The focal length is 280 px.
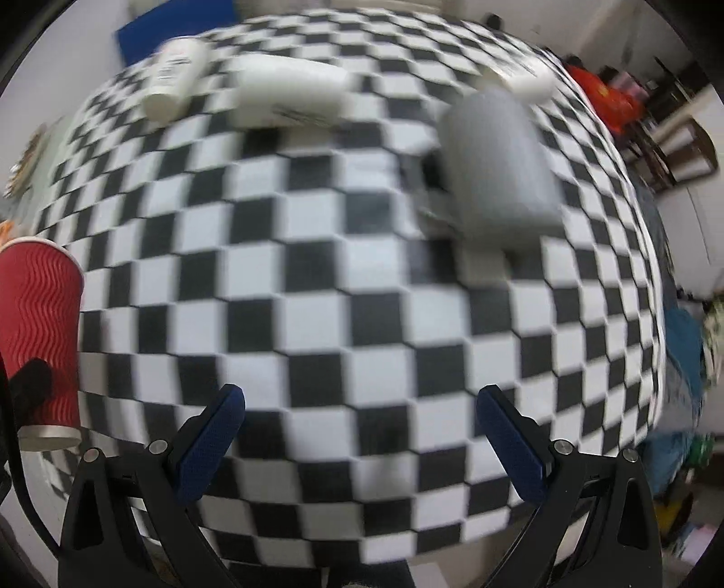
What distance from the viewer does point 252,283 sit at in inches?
7.23

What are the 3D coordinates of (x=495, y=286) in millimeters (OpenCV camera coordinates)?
(104, -16, 196)

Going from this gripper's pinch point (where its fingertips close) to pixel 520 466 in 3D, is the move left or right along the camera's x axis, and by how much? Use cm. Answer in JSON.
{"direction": "right", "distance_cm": 5.1}

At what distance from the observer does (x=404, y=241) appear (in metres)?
0.195

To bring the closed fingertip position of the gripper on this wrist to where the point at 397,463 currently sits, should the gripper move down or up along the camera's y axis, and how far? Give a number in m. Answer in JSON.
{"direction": "down", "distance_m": 0.075}

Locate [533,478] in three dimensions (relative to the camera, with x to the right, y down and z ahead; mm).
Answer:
(51, 51, 59)

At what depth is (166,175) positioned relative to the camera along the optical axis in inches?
7.44

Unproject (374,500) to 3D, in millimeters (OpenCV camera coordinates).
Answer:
(11, 142, 170)

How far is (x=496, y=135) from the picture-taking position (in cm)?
13.2

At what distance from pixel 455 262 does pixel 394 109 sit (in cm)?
15.6

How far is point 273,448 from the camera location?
0.171 metres

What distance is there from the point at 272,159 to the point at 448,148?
0.447 ft

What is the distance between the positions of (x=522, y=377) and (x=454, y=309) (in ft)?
0.268

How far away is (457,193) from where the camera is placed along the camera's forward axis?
0.534 feet

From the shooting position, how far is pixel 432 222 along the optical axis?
0.198 meters

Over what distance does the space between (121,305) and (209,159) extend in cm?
14.7

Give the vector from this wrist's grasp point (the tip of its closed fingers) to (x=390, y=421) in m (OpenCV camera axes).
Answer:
(0.020, 0.041, 0.050)

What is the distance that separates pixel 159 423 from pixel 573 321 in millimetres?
361

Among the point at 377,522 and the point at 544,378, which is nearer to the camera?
the point at 377,522

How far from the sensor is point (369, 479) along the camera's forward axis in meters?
0.172

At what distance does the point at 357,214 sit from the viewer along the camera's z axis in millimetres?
195

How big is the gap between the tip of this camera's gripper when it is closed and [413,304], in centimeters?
8.0

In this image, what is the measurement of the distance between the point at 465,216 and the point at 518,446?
13.5 centimetres

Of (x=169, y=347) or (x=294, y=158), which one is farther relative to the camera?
(x=294, y=158)
